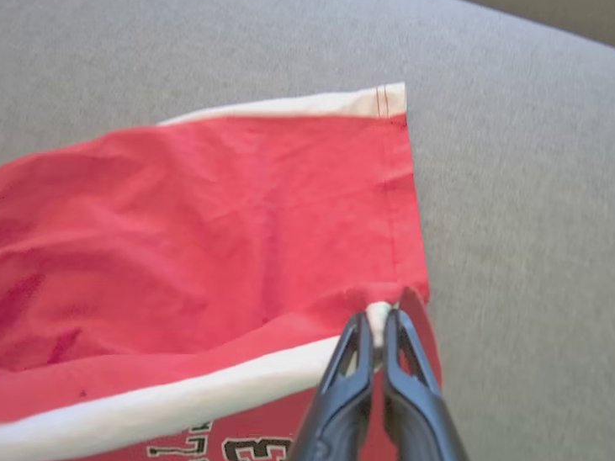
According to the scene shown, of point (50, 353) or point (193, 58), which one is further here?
point (193, 58)

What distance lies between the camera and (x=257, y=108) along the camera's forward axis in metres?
0.281

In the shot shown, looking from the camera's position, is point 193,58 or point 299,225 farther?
point 193,58

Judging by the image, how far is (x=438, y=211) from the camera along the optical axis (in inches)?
9.68

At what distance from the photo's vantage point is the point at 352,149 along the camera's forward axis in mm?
262

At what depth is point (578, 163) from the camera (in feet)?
0.797

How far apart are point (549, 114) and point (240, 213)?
21.0cm

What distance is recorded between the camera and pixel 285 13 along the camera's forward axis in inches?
13.79

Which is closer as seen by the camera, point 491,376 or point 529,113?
point 491,376

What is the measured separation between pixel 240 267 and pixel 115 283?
0.063 metres

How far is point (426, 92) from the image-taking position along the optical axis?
0.939 feet

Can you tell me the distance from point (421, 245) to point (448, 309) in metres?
0.039

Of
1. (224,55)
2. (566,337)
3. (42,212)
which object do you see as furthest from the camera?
(224,55)

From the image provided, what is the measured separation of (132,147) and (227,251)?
88mm

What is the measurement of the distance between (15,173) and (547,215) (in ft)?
0.976

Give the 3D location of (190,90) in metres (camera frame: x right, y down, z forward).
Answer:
(-0.083, -0.101, 0.323)

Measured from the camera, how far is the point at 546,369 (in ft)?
0.657

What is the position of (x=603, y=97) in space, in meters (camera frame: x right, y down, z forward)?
(0.201, -0.092, 0.262)

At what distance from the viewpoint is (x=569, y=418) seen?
190 millimetres

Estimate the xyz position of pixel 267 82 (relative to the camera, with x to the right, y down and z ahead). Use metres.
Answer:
(-0.028, -0.107, 0.315)

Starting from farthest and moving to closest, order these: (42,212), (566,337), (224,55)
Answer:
1. (224,55)
2. (42,212)
3. (566,337)

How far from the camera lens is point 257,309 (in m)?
0.215

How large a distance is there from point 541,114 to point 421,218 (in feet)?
0.371
